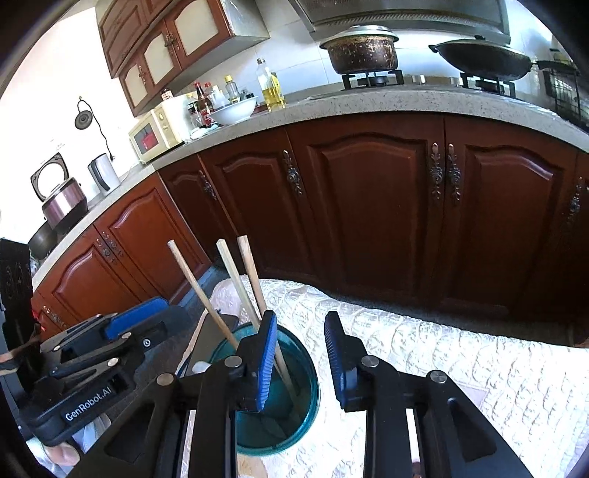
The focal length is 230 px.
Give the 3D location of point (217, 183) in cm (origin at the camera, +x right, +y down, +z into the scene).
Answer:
(-29.8, -29.3, 78.9)

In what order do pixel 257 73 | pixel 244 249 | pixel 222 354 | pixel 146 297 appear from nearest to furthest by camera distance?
pixel 244 249, pixel 222 354, pixel 257 73, pixel 146 297

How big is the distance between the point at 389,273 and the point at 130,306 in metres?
1.175

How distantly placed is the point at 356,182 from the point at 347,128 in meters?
0.149

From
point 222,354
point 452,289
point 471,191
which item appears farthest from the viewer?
point 452,289

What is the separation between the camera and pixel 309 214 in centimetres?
70.9

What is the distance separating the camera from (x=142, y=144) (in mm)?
1046

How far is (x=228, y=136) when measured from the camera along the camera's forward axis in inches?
23.45

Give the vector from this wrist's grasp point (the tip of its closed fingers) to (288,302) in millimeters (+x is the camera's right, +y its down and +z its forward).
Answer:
(-12, 23, 190)

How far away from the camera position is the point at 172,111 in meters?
0.856

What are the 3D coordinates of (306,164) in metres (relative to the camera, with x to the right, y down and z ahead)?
(0.028, -0.261, 0.581)

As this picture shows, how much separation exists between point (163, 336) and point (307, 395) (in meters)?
0.131

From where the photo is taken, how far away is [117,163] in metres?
1.052

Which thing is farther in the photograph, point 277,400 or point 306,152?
point 306,152

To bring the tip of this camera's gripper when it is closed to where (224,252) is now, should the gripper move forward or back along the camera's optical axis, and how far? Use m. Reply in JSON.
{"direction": "forward", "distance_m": 0.052}

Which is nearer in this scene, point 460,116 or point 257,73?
point 460,116

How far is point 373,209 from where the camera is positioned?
58.8 cm

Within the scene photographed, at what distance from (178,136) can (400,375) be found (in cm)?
129.3

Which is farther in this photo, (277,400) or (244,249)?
(277,400)

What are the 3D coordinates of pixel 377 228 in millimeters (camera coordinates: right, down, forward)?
(235, -94, 625)

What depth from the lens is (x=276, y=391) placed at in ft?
0.686

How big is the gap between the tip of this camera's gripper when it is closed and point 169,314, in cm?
8.7

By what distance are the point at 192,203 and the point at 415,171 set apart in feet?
3.005

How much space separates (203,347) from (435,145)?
610 mm

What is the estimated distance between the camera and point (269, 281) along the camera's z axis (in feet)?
1.203

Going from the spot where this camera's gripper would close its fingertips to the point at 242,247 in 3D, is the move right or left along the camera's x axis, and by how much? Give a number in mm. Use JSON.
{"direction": "left", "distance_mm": 43}

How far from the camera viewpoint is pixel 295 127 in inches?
19.97
